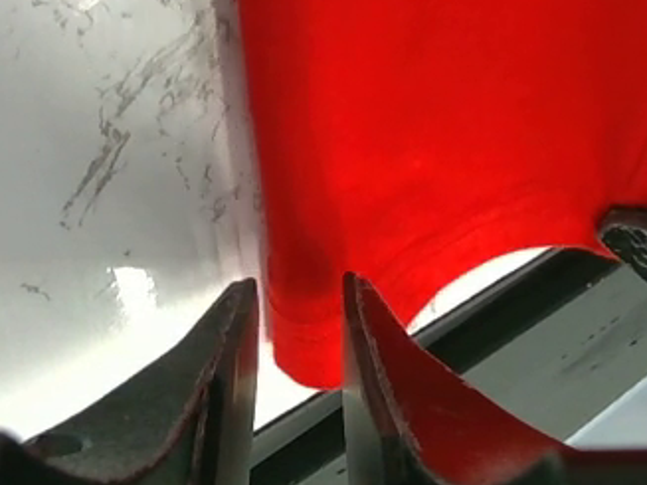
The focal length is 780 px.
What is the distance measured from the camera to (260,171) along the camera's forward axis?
145 millimetres

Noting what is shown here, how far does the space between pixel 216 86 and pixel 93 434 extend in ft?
0.23

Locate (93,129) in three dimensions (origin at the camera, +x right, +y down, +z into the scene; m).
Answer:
(-0.035, -0.017, 0.117)

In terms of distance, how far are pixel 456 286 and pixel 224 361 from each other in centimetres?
13.2

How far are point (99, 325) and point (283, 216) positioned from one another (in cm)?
4.0

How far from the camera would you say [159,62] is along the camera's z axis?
0.12 metres

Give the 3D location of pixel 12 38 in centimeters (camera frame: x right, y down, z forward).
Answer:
(-4.2, -2.7, 10.1)

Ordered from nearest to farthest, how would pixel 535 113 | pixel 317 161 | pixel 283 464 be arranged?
pixel 317 161, pixel 535 113, pixel 283 464

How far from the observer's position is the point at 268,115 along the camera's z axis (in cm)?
13.4

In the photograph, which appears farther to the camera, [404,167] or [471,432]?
[404,167]

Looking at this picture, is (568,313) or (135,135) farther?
(568,313)

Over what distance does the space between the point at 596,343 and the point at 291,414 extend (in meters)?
0.16

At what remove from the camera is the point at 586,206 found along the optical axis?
0.21m

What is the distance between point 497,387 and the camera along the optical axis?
0.28m

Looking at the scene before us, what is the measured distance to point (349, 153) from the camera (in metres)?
0.15

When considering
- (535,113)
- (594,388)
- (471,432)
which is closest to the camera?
(471,432)

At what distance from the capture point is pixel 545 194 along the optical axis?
206 mm

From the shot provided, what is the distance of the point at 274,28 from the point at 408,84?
38 millimetres

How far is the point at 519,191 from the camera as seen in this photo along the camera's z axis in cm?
19.9

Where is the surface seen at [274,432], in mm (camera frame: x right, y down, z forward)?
(-14, 51, 214)

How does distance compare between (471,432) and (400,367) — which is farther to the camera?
(400,367)

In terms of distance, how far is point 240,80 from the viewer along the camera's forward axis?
130 millimetres

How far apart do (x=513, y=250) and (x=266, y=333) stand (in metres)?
0.08
